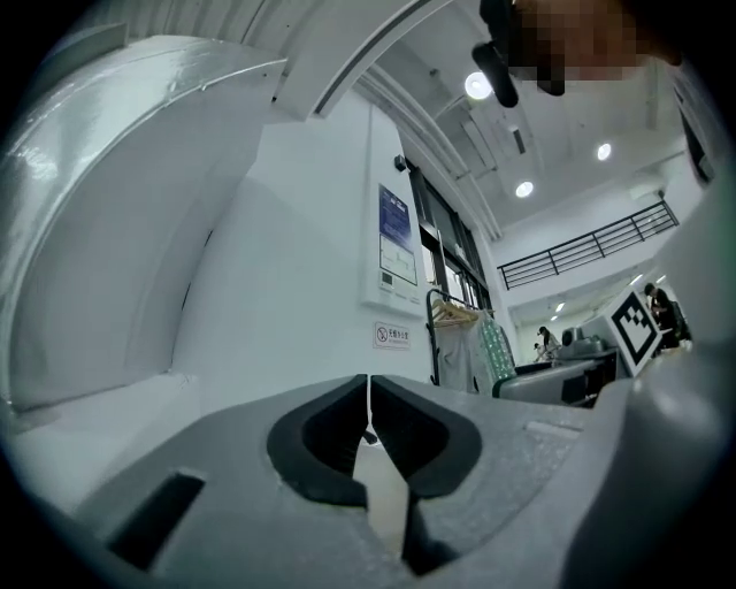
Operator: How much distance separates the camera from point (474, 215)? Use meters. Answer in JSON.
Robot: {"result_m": 4.391}
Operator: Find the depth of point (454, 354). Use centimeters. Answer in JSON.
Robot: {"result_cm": 115.9}
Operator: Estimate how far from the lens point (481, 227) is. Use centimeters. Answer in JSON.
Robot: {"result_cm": 474.7}
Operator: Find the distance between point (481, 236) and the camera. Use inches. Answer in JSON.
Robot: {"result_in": 185.4}
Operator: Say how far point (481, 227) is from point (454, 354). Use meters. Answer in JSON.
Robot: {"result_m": 5.270}
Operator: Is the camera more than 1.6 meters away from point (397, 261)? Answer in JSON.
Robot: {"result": false}
